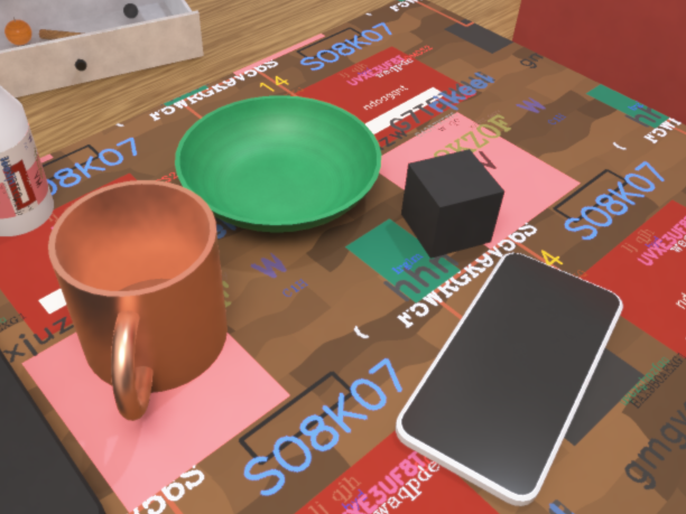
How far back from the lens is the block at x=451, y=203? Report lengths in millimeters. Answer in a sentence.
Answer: The block at x=451, y=203 sits about 416 mm away.
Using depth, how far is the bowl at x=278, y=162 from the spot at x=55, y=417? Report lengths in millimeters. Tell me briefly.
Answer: Roughly 224 mm.
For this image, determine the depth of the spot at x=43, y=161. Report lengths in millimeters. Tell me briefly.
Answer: Maybe 491 mm.
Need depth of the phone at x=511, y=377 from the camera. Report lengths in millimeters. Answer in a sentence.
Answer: That's 376 mm.
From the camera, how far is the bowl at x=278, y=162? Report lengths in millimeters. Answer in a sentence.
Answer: It's 494 mm away.
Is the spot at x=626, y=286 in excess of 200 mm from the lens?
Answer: yes
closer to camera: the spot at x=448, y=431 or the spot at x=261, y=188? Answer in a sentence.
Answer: The spot at x=448, y=431 is closer to the camera.
